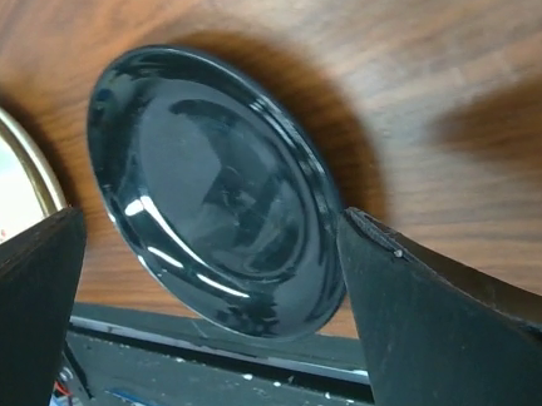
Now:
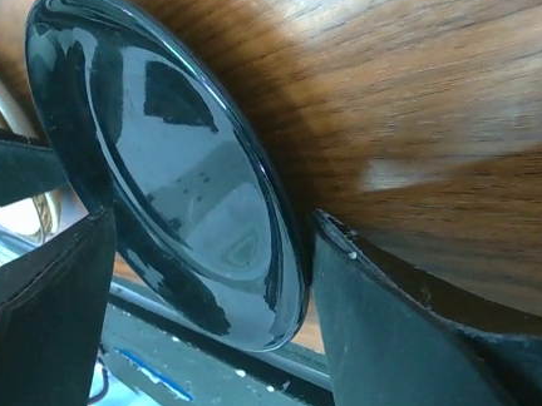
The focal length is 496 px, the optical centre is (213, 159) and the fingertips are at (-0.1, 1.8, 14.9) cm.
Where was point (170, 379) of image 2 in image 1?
out of view
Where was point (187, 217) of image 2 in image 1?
[220, 231]
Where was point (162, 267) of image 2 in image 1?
[195, 280]
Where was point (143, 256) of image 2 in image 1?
[177, 274]
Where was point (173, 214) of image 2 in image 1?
[206, 230]
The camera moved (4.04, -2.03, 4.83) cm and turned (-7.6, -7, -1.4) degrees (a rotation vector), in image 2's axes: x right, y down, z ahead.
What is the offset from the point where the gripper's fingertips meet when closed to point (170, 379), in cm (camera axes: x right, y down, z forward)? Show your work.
Match in image 1: out of view, so can't triangulate
Estimated depth: about 36.5 cm
Right of the camera = (x - centre x) * depth / focal length = (170 - 213) * 36.5 / 496 = -3.2 cm
Down from the camera = (y - centre y) * depth / focal length = (379 - 159) * 36.5 / 496 = 16.2 cm
From the fingertips = (right, down, depth) - fingertips = (-3.2, 16.2, 36.5) - (-0.1, 1.8, 14.9) = (-3.1, 14.4, 21.6) cm
Between the fingers? no
